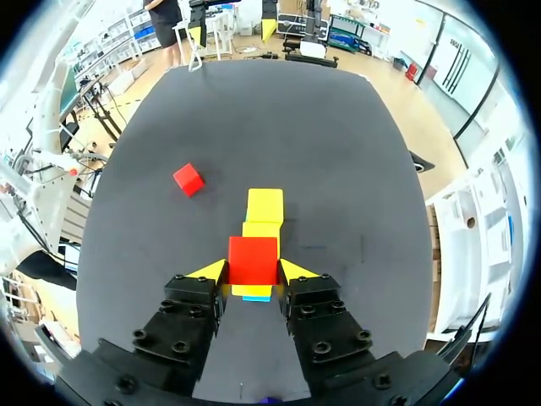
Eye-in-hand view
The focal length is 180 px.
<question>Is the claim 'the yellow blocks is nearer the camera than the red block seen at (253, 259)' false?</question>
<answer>yes</answer>
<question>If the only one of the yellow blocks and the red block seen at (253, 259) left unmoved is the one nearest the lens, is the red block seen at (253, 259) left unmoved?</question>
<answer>yes</answer>
